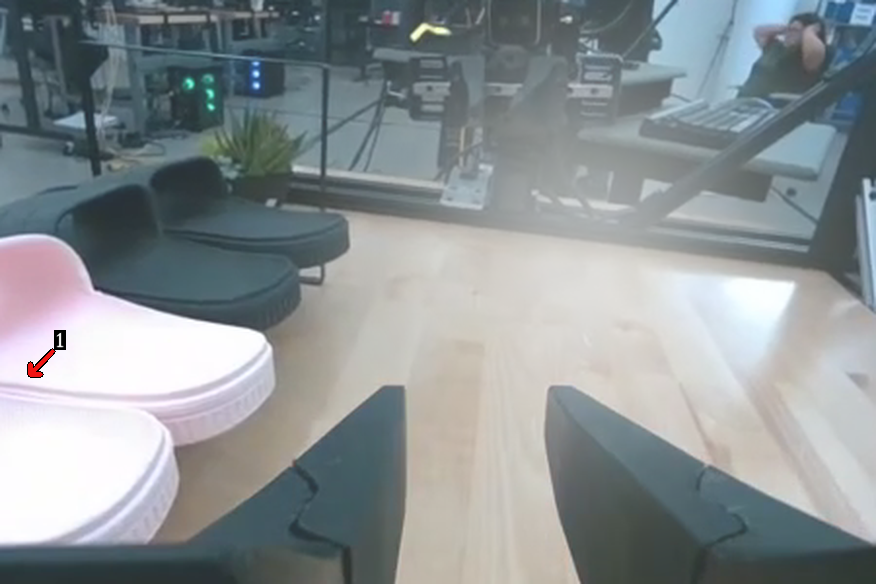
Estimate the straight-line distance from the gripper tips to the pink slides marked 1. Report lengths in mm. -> 228 millimeters.
